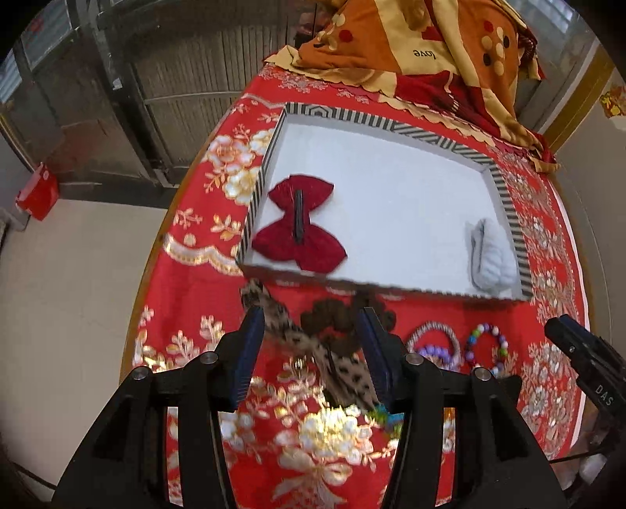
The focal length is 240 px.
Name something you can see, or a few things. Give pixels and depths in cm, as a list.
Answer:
- white scrunchie (490, 257): 21.0 cm
- red floral tablecloth (187, 297): 19.8 cm
- blurred leopard-print bow (297, 345): 17.7 cm
- red bow clip (299, 229): 21.1 cm

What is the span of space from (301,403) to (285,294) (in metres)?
0.10

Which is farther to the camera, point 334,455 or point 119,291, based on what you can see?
point 119,291

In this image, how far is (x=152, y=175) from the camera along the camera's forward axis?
1.07m

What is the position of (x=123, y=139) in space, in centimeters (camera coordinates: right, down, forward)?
(-84.5, -52.8, 75.5)

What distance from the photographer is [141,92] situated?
63.3 cm

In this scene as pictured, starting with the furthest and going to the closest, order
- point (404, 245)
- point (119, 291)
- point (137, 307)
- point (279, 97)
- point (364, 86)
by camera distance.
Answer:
point (119, 291)
point (364, 86)
point (279, 97)
point (404, 245)
point (137, 307)

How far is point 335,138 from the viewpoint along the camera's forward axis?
0.29 m

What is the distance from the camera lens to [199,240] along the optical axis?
8.60 inches

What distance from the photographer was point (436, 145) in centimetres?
28.9

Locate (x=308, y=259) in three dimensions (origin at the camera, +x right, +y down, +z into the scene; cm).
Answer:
(-0.1, 0.3, 20.9)

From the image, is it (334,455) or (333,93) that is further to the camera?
(333,93)

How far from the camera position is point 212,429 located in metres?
0.05

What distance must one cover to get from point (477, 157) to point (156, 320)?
0.46 meters

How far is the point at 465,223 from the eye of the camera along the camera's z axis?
26.1 centimetres

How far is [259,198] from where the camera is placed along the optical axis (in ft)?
0.73

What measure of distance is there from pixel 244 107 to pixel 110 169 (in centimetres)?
132.2

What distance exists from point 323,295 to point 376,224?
0.313 feet
